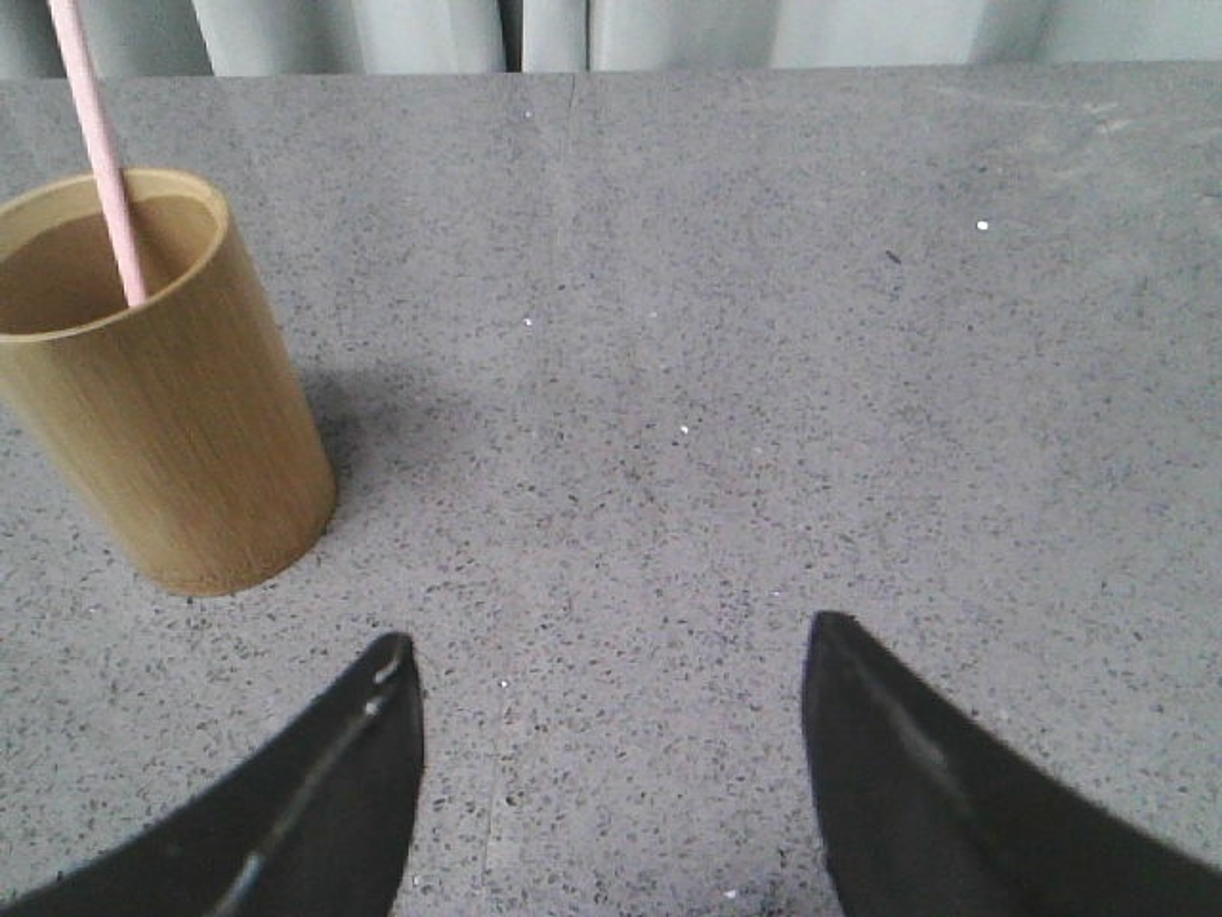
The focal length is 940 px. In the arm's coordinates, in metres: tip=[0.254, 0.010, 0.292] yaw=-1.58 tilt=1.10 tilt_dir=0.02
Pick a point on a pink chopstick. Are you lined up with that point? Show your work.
Pink chopstick: at (100, 142)
Where the gripper would land, going straight down: below the picture
Gap right in the picture ~ -0.157 m
Gap up in the picture ~ 0.206 m
Picture right, in the arm's axes = (cos(yaw), sin(yaw)) = (cos(-1.58), sin(-1.58)) = (-0.009, -1.000)
Picture up, in the arm's axes = (-sin(yaw), cos(yaw)) = (1.000, -0.009)
Move = gap right * picture right + gap up * picture up = -0.157 * (-0.009, -1.000) + 0.206 * (1.000, -0.009) = (0.207, 0.155) m
Goal = tip + move = (0.254, 0.010) + (0.207, 0.155) = (0.461, 0.165) m
Length of the move = sqrt(0.207**2 + 0.155**2) = 0.259 m
Lined up (within 0.02 m)? 0.259 >= 0.02, so no
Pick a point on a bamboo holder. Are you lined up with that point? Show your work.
Bamboo holder: at (167, 405)
Where the gripper would land, going straight down: below the picture
Gap right in the picture ~ -0.135 m
Gap up in the picture ~ 0.136 m
Picture right, in the arm's axes = (cos(yaw), sin(yaw)) = (cos(-1.58), sin(-1.58)) = (-0.009, -1.000)
Picture up, in the arm's axes = (-sin(yaw), cos(yaw)) = (1.000, -0.009)
Move = gap right * picture right + gap up * picture up = -0.135 * (-0.009, -1.000) + 0.136 * (1.000, -0.009) = (0.137, 0.134) m
Goal = tip + move = (0.254, 0.010) + (0.137, 0.134) = (0.391, 0.144) m
Length of the move = sqrt(0.137**2 + 0.134**2) = 0.192 m
Lined up (within 0.02 m)? 0.192 >= 0.02, so no
